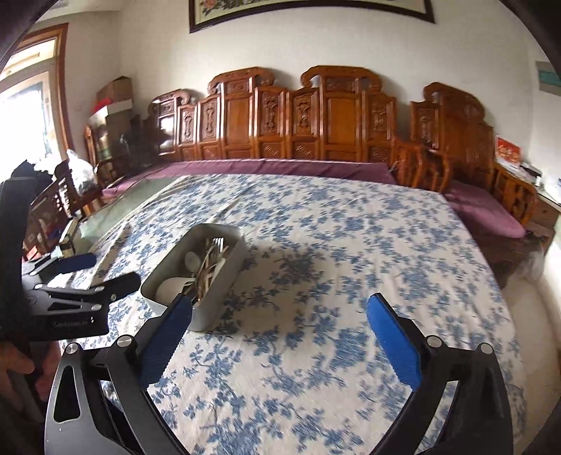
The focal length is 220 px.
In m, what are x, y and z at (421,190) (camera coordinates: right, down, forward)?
(0.517, -0.168, 0.652)

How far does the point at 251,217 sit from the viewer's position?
54.8 centimetres

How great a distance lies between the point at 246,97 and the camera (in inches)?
49.97

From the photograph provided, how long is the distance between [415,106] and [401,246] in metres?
1.18

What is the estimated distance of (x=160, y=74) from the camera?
130.1cm

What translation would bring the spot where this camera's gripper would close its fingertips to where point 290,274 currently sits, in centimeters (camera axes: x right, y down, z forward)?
(1.9, 3.1, 25.2)

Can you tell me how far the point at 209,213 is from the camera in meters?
0.58

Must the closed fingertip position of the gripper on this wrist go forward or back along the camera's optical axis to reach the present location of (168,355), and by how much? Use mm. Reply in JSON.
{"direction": "back", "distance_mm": 49}

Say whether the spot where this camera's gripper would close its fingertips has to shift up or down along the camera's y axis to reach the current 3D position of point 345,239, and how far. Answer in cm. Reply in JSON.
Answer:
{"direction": "up", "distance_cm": 2.9}

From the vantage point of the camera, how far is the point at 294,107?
4.020 ft

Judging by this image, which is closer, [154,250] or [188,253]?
[188,253]

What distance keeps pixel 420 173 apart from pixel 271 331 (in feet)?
2.56

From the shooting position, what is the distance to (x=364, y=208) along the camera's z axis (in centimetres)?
55.7

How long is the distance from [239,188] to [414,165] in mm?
771

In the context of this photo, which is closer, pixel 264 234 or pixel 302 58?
pixel 264 234

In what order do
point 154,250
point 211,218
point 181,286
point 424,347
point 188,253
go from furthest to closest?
1. point 211,218
2. point 154,250
3. point 188,253
4. point 181,286
5. point 424,347

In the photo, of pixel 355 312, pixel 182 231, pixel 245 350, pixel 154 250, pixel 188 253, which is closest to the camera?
pixel 245 350

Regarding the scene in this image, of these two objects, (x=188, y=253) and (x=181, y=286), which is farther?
(x=188, y=253)

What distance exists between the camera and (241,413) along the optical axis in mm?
190

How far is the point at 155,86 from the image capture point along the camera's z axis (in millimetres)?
1381

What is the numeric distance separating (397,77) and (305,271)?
142.0 cm

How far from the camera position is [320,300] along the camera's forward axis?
0.33 meters

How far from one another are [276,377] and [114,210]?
2.846 feet

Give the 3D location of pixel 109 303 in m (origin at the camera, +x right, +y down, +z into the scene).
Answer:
(-0.123, 0.049, 0.114)

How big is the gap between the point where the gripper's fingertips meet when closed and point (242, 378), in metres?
0.18

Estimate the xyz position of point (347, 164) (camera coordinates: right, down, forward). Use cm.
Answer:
(40.9, -42.9, 119.3)

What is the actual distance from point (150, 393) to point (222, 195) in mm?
589
